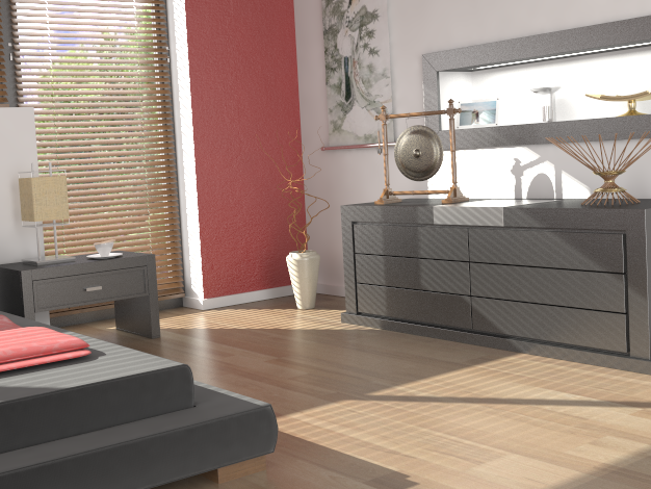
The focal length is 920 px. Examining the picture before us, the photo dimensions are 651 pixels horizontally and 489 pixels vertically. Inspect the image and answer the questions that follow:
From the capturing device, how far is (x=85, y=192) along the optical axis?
5095 mm

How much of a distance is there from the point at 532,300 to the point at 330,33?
7.70 ft

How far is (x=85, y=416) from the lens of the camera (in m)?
2.38

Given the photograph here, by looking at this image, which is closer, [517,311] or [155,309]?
[517,311]

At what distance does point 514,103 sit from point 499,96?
0.10 meters

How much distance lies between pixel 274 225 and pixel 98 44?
5.01 ft

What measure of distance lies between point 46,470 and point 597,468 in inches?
56.2

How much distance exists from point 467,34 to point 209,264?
6.48ft

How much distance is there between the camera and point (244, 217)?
5.58 meters

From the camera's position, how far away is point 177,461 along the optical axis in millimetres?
2387

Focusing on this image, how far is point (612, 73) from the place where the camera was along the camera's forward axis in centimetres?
439

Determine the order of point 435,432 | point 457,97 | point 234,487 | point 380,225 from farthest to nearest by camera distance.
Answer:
point 457,97 → point 380,225 → point 435,432 → point 234,487

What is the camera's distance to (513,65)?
477 cm

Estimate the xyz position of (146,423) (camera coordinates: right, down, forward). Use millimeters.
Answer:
(-477, 477, 2441)

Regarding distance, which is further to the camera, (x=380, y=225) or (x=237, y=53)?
(x=237, y=53)

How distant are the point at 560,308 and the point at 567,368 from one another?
0.27 metres

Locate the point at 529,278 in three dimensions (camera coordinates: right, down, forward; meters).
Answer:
(0.84, 0.14, 3.87)

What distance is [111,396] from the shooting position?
243 centimetres

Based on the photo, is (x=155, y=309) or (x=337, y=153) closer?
(x=155, y=309)

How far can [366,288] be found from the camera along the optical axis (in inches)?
183

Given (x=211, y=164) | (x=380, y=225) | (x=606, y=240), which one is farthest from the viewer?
(x=211, y=164)

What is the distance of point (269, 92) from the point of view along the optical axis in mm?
5658

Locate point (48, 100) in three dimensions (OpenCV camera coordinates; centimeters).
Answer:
(-151, -79, 492)
